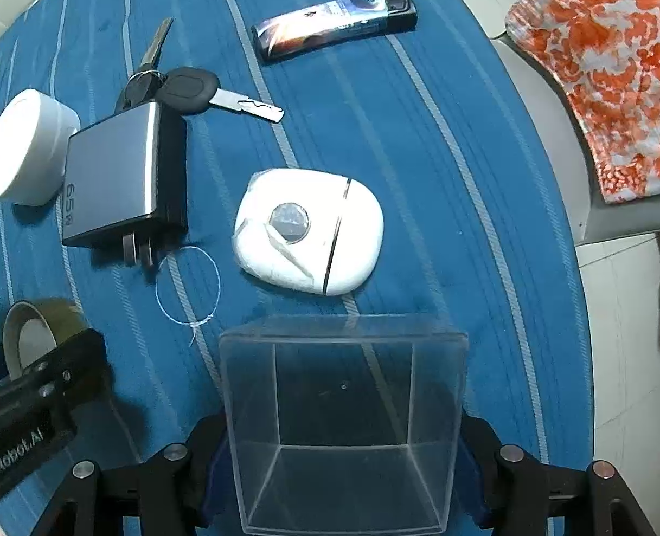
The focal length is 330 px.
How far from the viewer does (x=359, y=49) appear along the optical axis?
139 mm

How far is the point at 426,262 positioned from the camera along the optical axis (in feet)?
0.442

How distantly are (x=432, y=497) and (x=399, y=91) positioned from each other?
16.1 cm

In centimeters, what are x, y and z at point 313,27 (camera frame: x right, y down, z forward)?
(-0.9, -11.6, 13.0)

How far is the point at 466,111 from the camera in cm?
13.5

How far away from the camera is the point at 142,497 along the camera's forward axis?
0.051 metres

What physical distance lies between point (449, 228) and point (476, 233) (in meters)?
0.013

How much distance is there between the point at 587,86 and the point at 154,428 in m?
0.657

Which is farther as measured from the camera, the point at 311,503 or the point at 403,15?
the point at 403,15

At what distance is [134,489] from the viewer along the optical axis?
2.28 inches

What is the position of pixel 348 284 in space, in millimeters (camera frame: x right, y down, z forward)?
(7, 6, 119)

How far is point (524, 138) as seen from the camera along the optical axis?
13.4 cm

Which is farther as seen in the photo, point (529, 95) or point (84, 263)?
point (529, 95)

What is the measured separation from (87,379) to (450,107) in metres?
0.219

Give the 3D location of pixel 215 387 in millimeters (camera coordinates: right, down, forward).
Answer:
(-53, 53, 138)

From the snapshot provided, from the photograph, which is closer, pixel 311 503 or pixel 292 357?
pixel 311 503

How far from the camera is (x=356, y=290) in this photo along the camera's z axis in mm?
136

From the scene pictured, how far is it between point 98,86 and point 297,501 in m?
0.236

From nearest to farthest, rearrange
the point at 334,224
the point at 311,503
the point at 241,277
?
1. the point at 311,503
2. the point at 334,224
3. the point at 241,277

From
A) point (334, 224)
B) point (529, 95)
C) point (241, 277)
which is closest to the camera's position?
point (334, 224)

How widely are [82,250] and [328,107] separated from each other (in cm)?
14.6

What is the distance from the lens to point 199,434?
0.078 metres

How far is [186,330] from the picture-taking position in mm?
139
